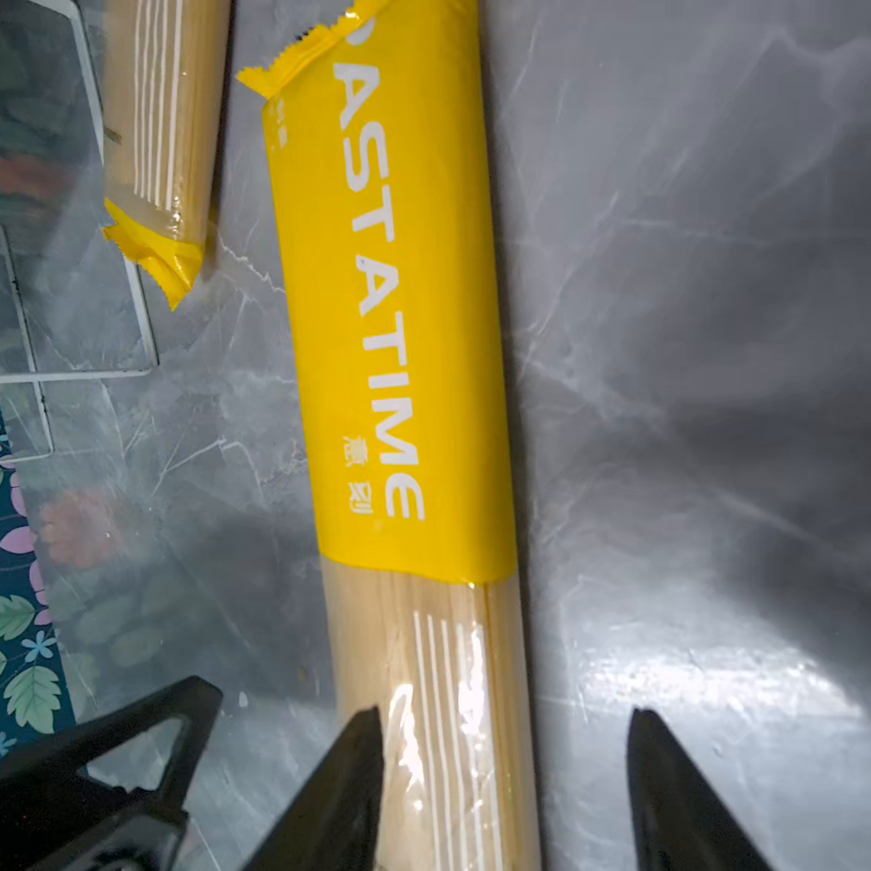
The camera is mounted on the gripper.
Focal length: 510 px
### How far ahead, along the approach direction, is the yellow pack located at 372,112 from the gripper fingers? (in centimetres) Roughly is fine. Write numbers in words.
Nine centimetres

### Is the yellow pack located at 372,112 on the gripper's line, within 5 centimetres? Yes or no?
No

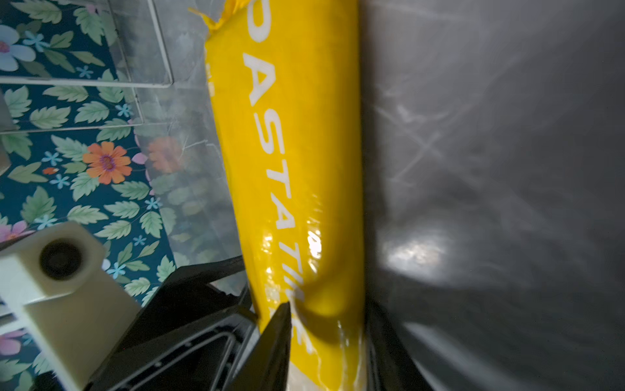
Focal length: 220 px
### How far ahead, along the approach direction, is the yellow pack from the gripper fingers? (in centimetres) Roughly is fine. Write numbers in words.
One centimetre

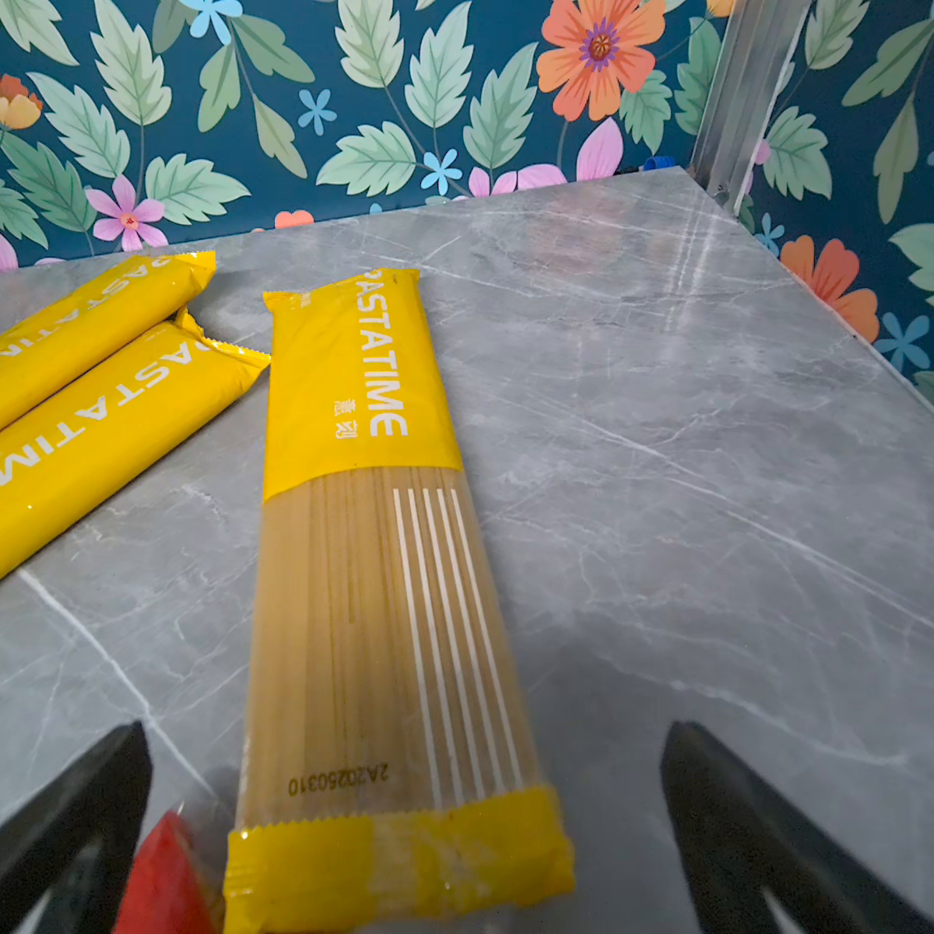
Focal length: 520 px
### How far ahead, along the approach direction, is the yellow pack located at 395,795 from the gripper fingers? (in centimetres) Roughly is fine. Write numbers in words.
Two centimetres

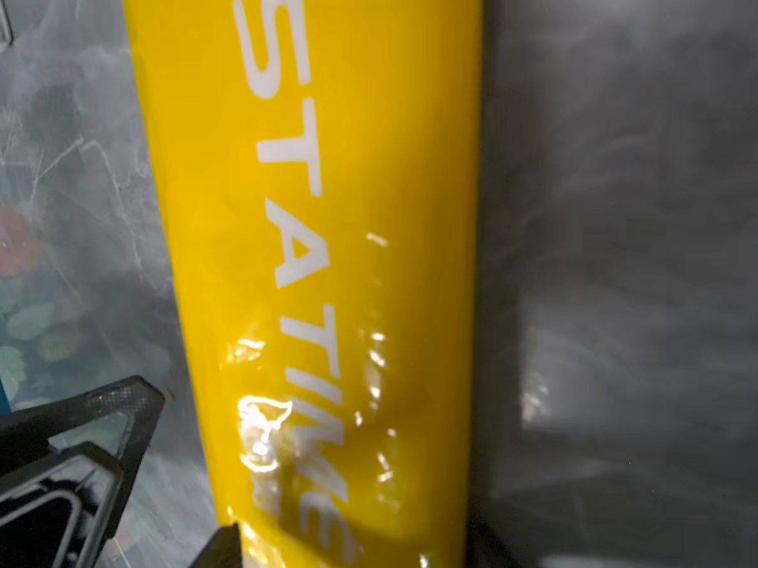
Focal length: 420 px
### How far ahead, along the approach direction, is the yellow pack from the gripper fingers? (in centimetres) Roughly is fine. Write numbers in words.
One centimetre

